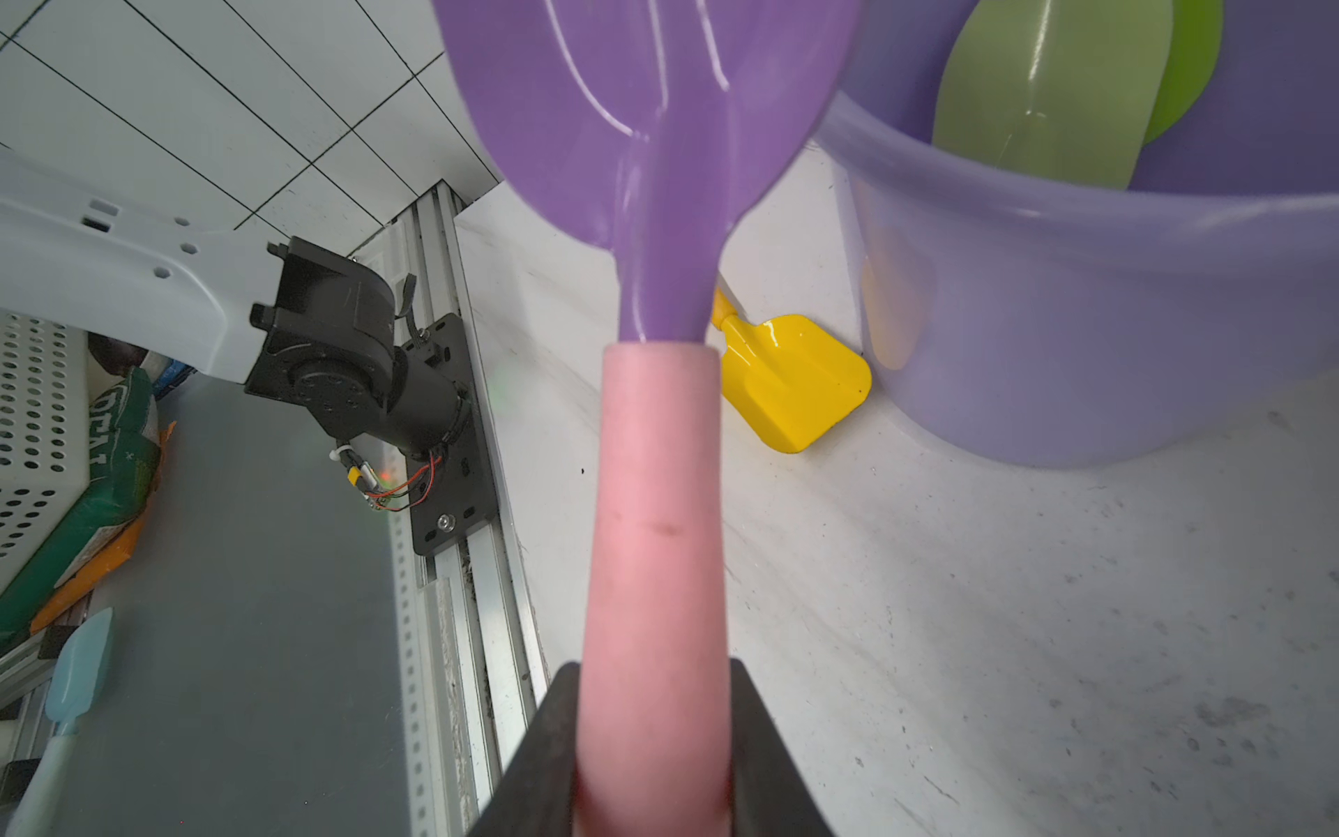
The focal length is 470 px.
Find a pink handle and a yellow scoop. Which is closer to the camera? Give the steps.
Pink handle: pixel (653, 713), depth ≈ 5.8 cm
Yellow scoop: pixel (792, 379), depth ≈ 28.2 cm
Compare the depths: 5.8 < 28.2
Closer to the camera: pink handle
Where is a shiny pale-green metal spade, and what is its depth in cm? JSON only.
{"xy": [1053, 74], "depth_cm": 18.3}
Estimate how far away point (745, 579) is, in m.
0.26
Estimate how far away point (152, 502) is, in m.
0.53
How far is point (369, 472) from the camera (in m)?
0.39
